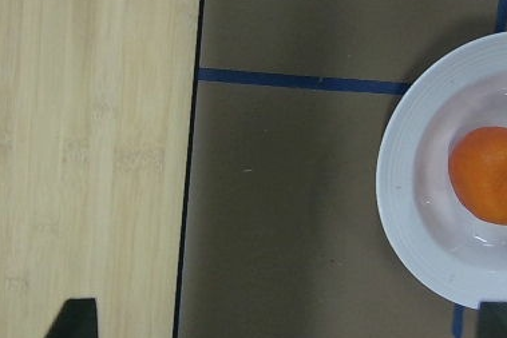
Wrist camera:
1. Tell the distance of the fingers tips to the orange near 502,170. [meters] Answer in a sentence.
Measured at the fingertips, my distance to the orange near 502,170 is 0.339 m.
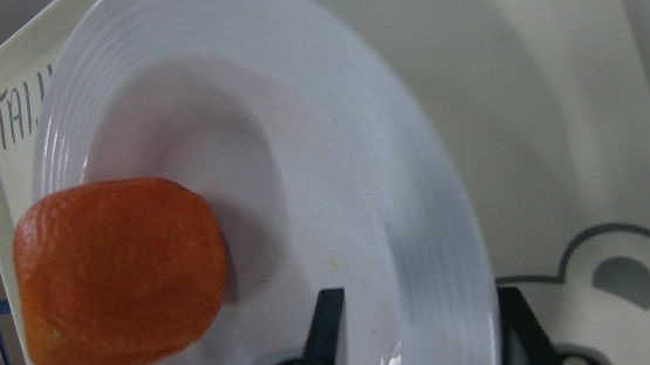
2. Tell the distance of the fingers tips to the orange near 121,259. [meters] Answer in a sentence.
Measured at the fingertips, my distance to the orange near 121,259 is 0.102 m.
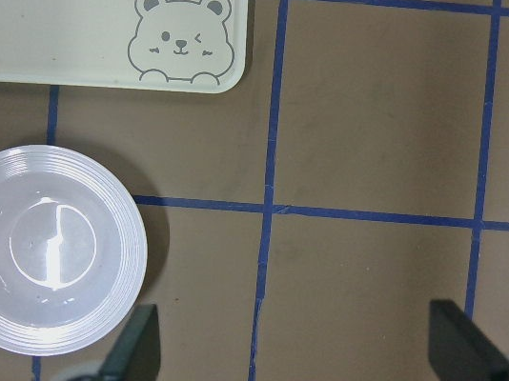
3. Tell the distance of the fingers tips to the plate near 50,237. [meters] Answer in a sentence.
Measured at the fingertips, my distance to the plate near 50,237 is 0.412 m.
